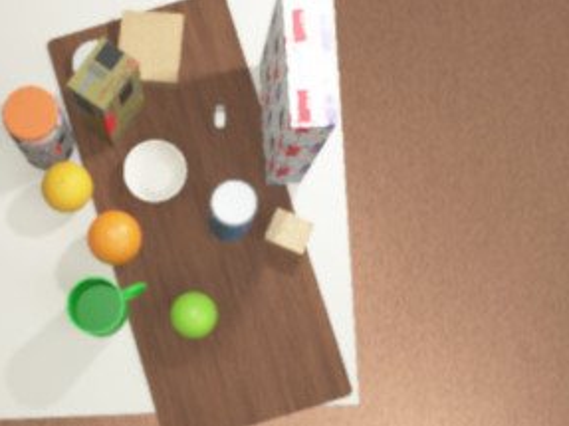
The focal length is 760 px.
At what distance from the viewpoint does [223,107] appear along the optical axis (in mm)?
1220

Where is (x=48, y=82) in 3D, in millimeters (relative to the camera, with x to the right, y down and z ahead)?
(-374, -209, 1201)

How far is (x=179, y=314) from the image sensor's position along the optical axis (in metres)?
1.093

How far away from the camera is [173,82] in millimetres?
1195

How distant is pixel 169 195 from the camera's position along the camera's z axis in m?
1.151

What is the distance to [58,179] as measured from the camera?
1.097 m

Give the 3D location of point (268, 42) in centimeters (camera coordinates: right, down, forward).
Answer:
(-2.8, -23.8, 112.7)

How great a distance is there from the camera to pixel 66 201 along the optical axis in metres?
1.101

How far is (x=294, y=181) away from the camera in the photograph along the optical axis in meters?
1.203

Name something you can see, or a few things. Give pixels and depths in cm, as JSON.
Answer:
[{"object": "box", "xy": [298, 76], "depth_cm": 95.9}, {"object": "can", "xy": [232, 211], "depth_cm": 106.9}]

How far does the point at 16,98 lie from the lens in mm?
1031
